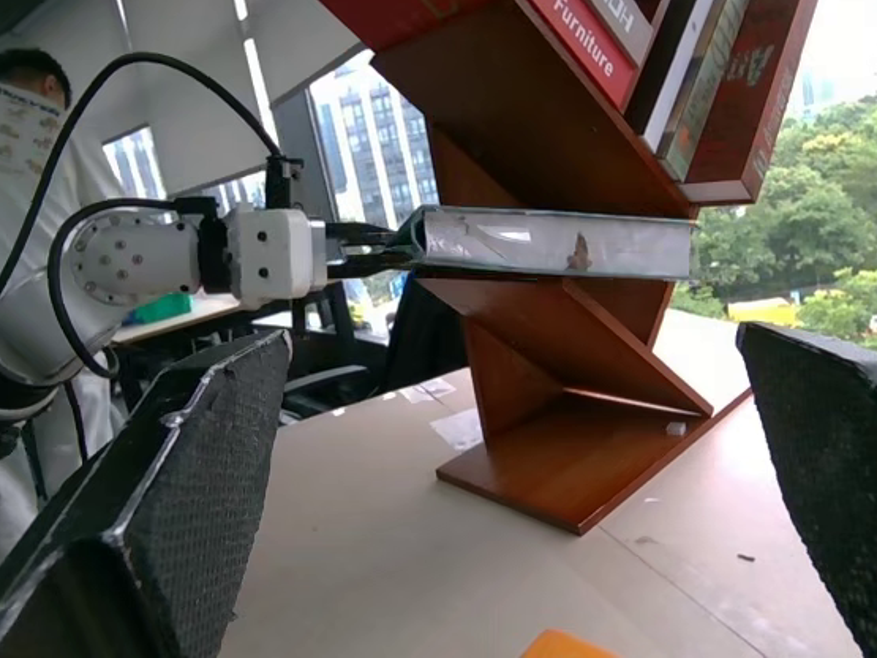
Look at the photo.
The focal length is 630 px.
A grasp on the book requires a jaw opening of about 3.6 centimeters.
The book sits 35.8 centimeters from the camera.
